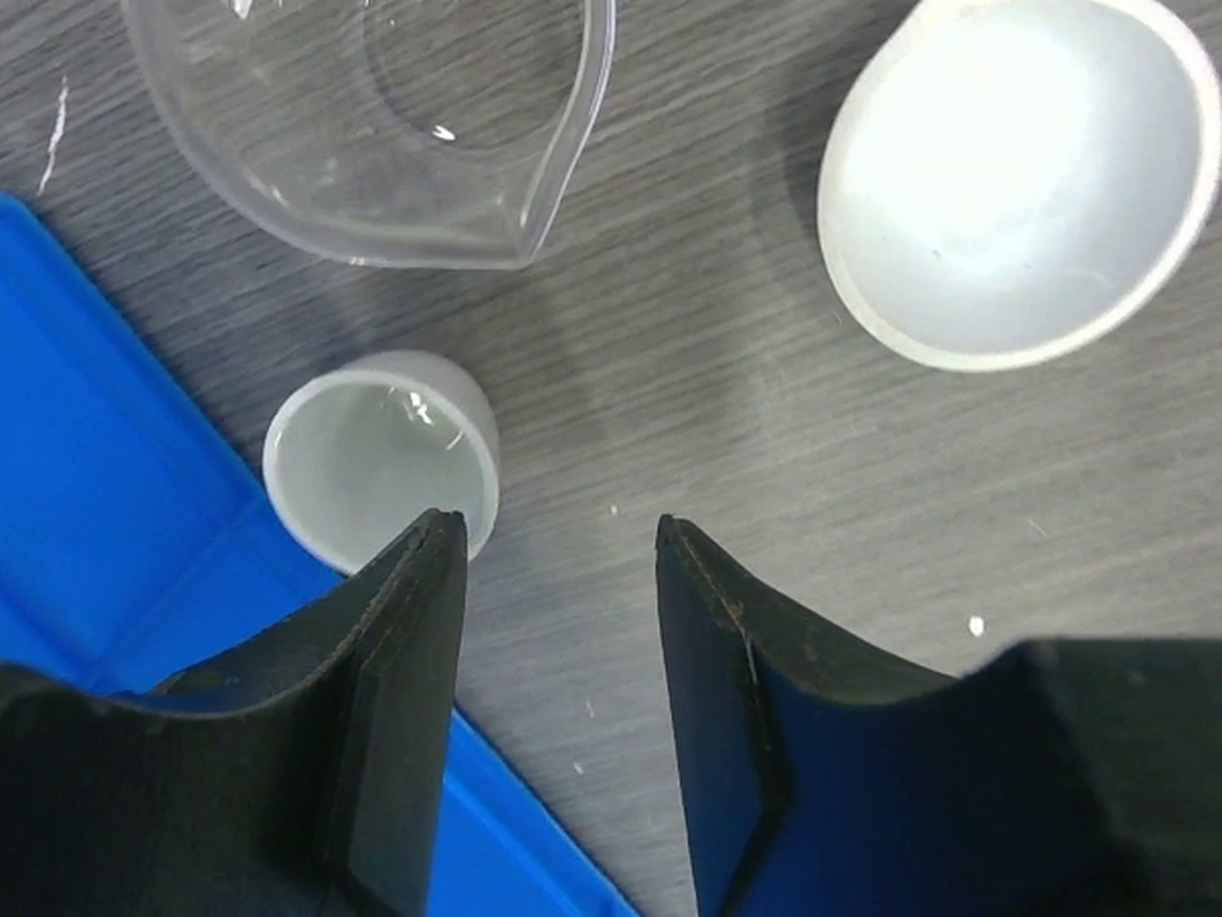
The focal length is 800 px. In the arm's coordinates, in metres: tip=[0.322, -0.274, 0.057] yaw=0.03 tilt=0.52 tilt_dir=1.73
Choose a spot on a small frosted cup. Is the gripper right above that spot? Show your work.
Small frosted cup: pixel (379, 458)
Going straight down, the gripper lands at: (573, 452)
Offset right in the image ≈ -0.043 m
Offset up in the image ≈ 0.001 m
Image right, in the arm's axes = (cos(yaw), sin(yaw)) = (cos(0.03), sin(0.03)) = (1.000, 0.030)
Image up, in the arm's axes = (-sin(yaw), cos(yaw)) = (-0.030, 1.000)
Move = offset right * image right + offset up * image up = -0.043 * (1.000, 0.030) + 0.001 * (-0.030, 1.000) = (-0.043, 0.000) m
Goal = tip + move = (0.322, -0.274) + (-0.043, 0.000) = (0.279, -0.274) m
Length of the move = sqrt((-0.043)^2 + 0.000^2) = 0.043 m
Lined up (within 0.02 m)? 0.043 >= 0.02, so no
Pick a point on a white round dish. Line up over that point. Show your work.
White round dish: pixel (1020, 158)
Going straight down, the gripper lands at: (573, 452)
Offset right in the image ≈ 0.082 m
Offset up in the image ≈ 0.067 m
Image right, in the arm's axes = (cos(yaw), sin(yaw)) = (cos(0.03), sin(0.03)) = (1.000, 0.030)
Image up, in the arm's axes = (-sin(yaw), cos(yaw)) = (-0.030, 1.000)
Move = offset right * image right + offset up * image up = 0.082 * (1.000, 0.030) + 0.067 * (-0.030, 1.000) = (0.080, 0.069) m
Goal = tip + move = (0.322, -0.274) + (0.080, 0.069) = (0.402, -0.205) m
Length of the move = sqrt(0.080^2 + 0.069^2) = 0.106 m
Lined up to begin with (within 0.02 m)? 0.106 >= 0.02, so no
